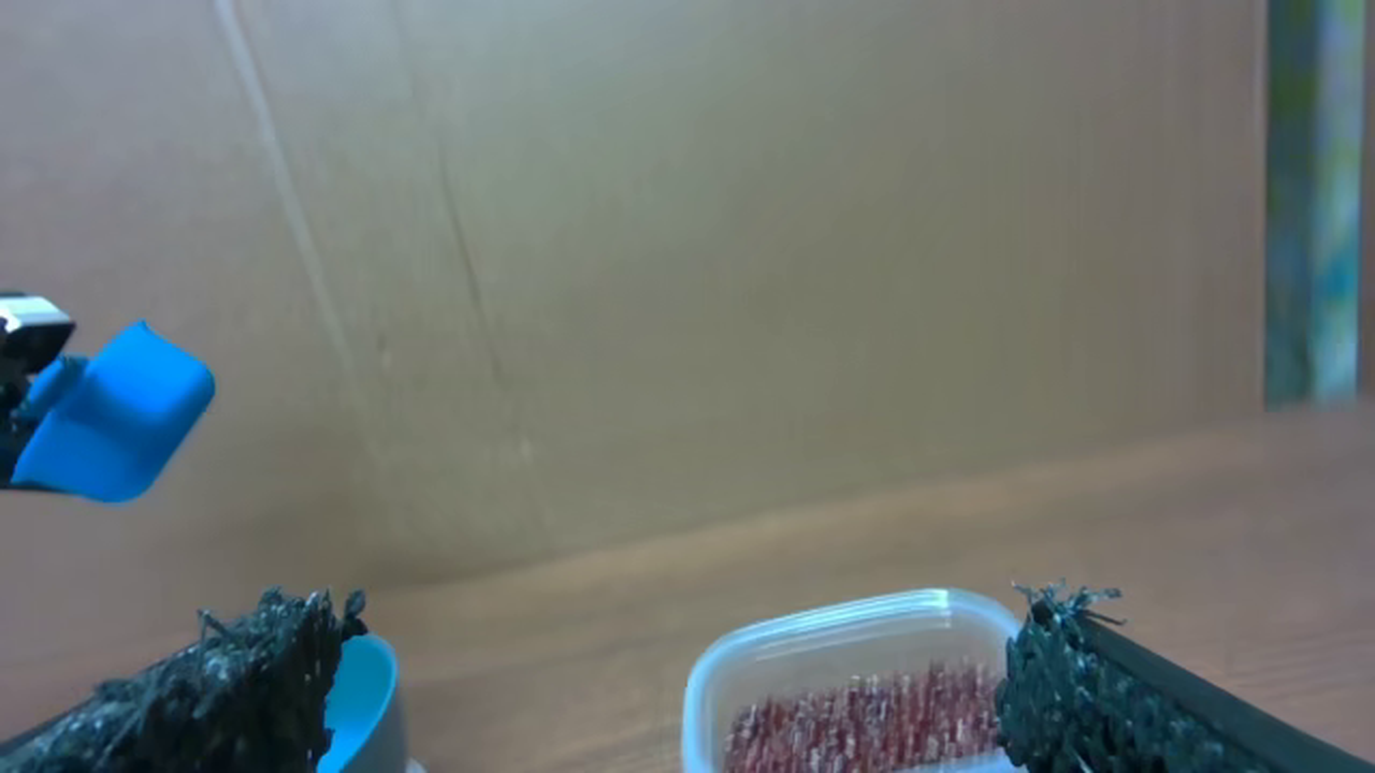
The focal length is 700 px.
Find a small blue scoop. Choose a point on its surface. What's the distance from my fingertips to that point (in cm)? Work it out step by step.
Where the fingertips would meet: at (679, 638), depth ≈ 9.5 cm
Small blue scoop: at (117, 404), depth ≈ 33.2 cm
Forward = object depth − fingertip depth = 33.2 − 9.5 = 23.7 cm
Right of the fingertips ≈ -27.1 cm
Down from the fingertips ≈ -2.4 cm
Total distance = √(forward² + right² + down²) = √(23.7² + (-27.1)² + (-2.4)²) = 36.1 cm
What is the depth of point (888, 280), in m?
0.593
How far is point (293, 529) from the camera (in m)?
0.668
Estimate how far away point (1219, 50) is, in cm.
54.0
